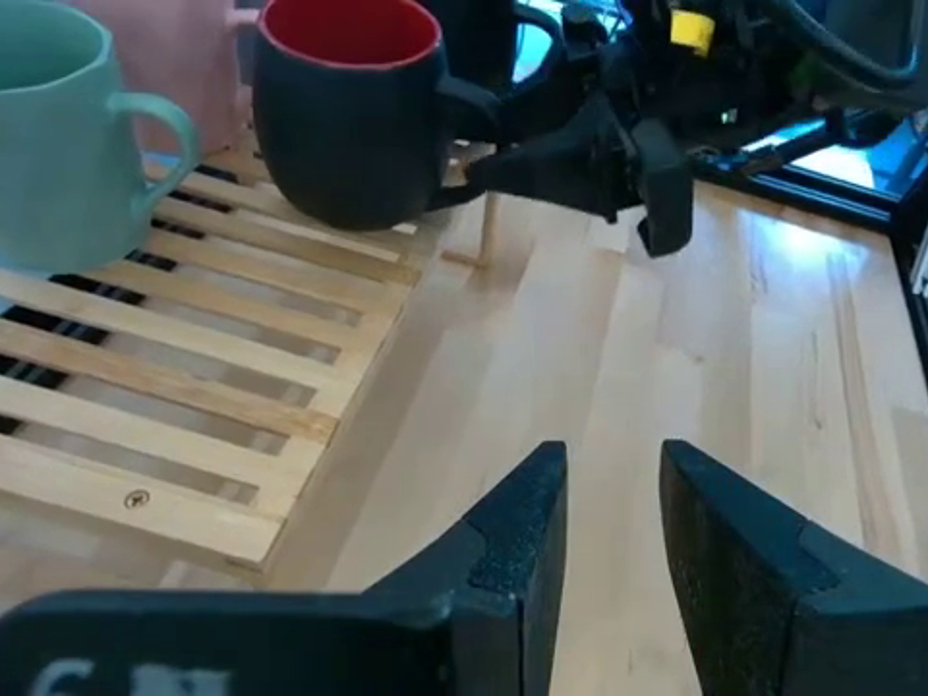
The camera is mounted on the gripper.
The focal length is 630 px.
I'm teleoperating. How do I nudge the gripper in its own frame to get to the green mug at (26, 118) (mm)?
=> left by 217, up by 60, forward by 162
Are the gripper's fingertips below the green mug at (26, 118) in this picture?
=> yes
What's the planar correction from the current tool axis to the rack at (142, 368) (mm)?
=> left by 196, down by 46
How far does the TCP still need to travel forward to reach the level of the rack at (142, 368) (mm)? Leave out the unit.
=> 164
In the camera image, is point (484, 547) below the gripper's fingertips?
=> yes
